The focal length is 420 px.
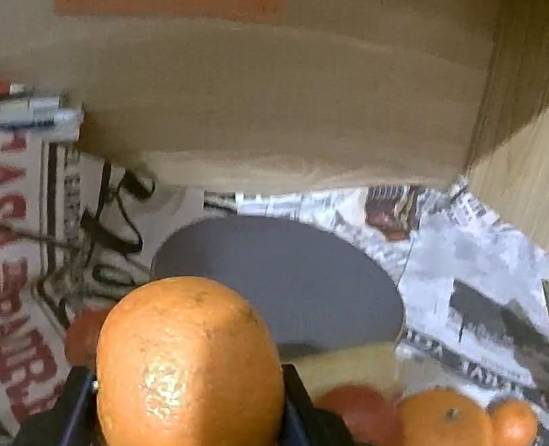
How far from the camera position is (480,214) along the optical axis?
525 mm

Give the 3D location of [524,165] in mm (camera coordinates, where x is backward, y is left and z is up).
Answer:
(-458, -319, 79)

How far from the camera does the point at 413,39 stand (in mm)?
433

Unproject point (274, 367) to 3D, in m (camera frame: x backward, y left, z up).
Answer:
(-0.098, -0.001, -0.035)

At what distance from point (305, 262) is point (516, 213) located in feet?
1.033

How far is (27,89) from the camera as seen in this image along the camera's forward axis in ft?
0.966

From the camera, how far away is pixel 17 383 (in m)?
0.192

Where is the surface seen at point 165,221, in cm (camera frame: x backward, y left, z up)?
(-37.2, 9.8, 0.2)

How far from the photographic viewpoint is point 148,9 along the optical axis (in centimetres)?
31.7

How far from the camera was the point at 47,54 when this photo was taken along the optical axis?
298 millimetres

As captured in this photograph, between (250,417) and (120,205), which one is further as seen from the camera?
(120,205)

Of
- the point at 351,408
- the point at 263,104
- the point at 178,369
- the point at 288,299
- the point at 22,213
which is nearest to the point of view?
the point at 178,369

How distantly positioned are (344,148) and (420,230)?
14.0cm

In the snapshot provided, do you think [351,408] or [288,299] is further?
[288,299]

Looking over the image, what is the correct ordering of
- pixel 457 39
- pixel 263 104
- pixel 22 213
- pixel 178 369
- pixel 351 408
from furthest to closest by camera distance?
pixel 457 39 > pixel 263 104 > pixel 22 213 > pixel 351 408 > pixel 178 369

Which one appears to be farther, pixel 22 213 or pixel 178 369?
pixel 22 213

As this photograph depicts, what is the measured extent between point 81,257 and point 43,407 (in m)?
0.122

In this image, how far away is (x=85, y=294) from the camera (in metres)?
0.274

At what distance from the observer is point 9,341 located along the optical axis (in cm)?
21.7

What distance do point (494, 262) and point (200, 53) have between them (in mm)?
402

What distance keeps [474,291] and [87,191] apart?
0.363 m

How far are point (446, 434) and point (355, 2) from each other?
15.32 inches

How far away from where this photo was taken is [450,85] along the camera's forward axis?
482 millimetres
